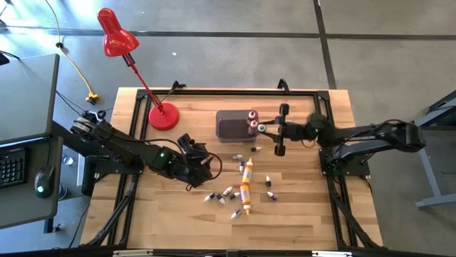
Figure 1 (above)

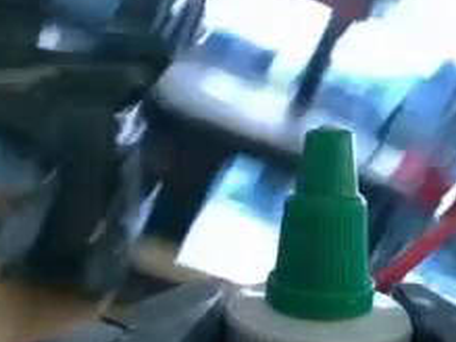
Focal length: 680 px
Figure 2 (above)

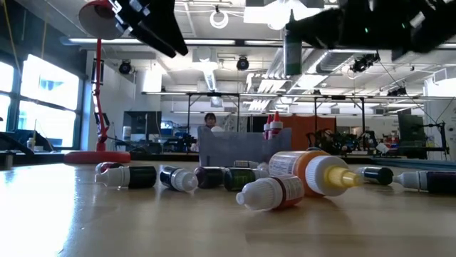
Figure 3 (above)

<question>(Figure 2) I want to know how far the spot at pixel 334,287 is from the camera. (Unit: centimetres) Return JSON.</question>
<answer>{"estimate_cm": 9.0}</answer>
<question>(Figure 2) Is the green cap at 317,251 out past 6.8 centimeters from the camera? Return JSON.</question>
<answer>{"estimate": true}</answer>
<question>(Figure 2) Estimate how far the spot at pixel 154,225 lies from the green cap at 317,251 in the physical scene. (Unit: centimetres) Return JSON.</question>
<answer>{"estimate_cm": 98.5}</answer>
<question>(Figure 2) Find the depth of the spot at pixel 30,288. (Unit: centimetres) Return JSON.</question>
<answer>{"estimate_cm": 63.0}</answer>
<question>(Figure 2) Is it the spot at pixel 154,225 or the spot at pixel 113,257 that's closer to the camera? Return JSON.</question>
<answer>{"estimate": "spot at pixel 113,257"}</answer>
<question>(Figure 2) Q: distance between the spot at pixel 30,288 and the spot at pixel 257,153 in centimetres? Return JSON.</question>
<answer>{"estimate_cm": 50.7}</answer>
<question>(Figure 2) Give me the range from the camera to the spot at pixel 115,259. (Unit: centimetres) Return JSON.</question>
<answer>{"estimate_cm": 69.8}</answer>
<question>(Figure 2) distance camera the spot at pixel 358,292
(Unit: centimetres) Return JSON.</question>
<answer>{"estimate_cm": 9.1}</answer>
